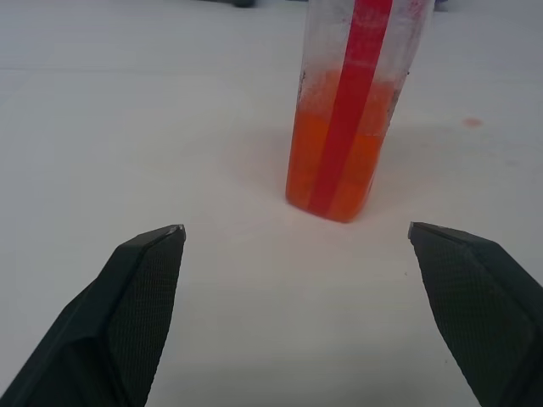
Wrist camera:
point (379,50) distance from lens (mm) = 129
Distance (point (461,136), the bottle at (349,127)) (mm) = 144
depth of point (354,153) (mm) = 156
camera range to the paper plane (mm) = not in view
